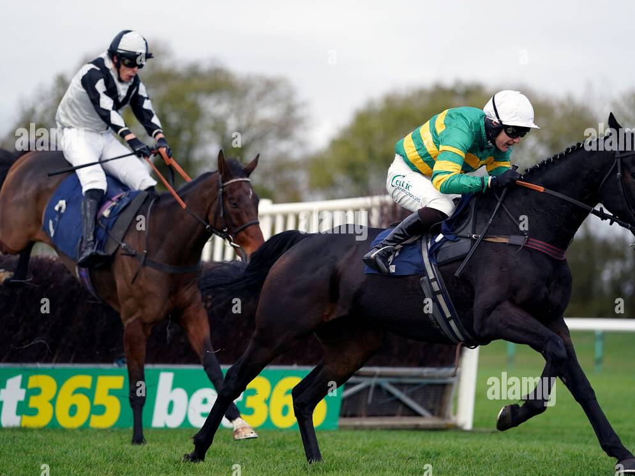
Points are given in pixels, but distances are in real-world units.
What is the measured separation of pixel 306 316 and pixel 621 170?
7.44 feet

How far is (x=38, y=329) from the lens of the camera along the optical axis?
9369mm

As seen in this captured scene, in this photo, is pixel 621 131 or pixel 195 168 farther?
pixel 195 168

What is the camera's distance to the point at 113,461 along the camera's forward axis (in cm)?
661

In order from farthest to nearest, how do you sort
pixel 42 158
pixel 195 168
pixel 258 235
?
pixel 195 168 > pixel 42 158 > pixel 258 235

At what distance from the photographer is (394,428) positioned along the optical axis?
1055 centimetres

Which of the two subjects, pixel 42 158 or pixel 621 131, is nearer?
pixel 621 131

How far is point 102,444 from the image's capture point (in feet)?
24.6

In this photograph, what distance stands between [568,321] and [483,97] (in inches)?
950

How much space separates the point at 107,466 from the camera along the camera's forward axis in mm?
6340

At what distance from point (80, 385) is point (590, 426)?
594 cm

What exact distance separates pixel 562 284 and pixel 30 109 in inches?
951

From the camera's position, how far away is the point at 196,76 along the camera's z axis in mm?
40234

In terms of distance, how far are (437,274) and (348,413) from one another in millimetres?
4736

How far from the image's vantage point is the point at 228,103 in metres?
39.6

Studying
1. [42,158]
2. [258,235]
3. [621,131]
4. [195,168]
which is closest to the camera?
[621,131]

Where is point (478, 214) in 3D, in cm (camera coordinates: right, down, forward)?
(106, -16, 623)

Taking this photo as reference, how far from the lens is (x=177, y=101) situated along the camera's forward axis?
38315 millimetres

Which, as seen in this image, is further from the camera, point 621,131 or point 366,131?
point 366,131

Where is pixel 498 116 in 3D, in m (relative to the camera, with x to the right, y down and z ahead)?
(1.17, -0.79, 6.19)

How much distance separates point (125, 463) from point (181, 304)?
6.64ft

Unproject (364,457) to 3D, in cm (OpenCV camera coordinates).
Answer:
(35, 162, 702)

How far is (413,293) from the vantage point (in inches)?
245
